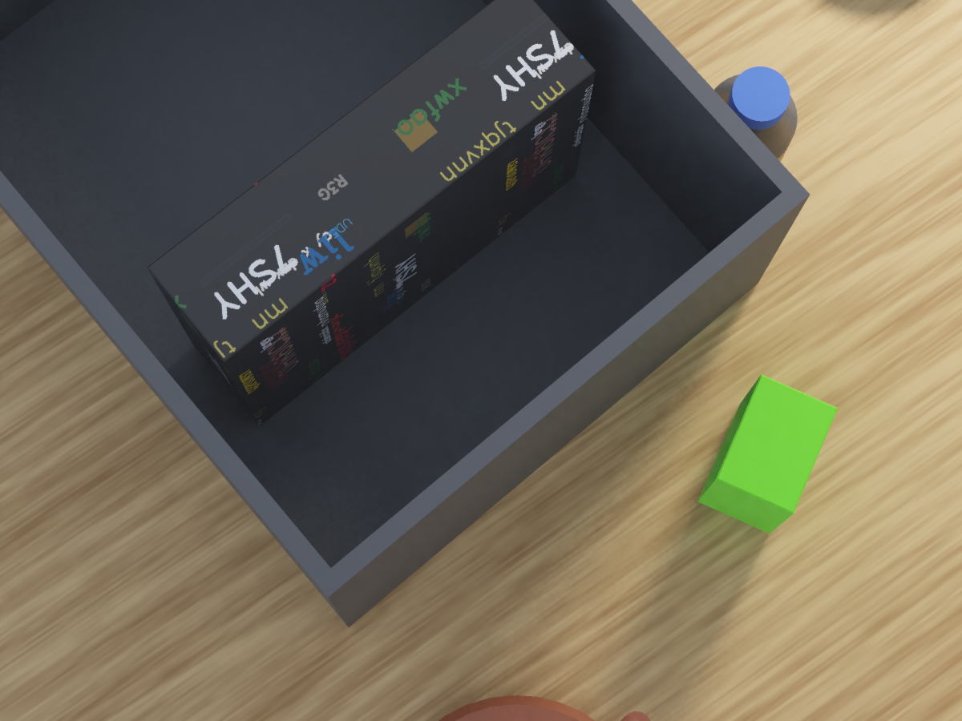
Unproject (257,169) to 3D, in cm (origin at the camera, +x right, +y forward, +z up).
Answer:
(-12.7, 111.5, 10.9)

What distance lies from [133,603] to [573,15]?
39.5cm

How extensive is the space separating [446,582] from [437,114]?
27.0 centimetres

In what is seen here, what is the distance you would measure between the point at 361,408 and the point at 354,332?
5.1 cm

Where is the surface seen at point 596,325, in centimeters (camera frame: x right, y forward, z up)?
(6.5, 109.7, 2.0)

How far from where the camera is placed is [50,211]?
110.8 cm

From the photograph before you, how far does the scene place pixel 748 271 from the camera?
3.351 feet

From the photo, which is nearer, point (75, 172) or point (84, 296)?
point (84, 296)

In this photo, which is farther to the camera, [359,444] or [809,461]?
[359,444]

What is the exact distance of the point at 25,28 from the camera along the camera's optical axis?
113.2 centimetres

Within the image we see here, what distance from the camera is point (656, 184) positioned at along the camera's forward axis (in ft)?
3.617

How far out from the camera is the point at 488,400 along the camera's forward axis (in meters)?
1.087

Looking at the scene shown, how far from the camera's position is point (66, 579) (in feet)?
3.499

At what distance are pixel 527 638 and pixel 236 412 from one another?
203 mm

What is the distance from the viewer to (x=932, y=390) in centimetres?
109.4

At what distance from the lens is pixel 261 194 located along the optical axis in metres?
0.937

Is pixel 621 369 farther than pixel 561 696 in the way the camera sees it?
No
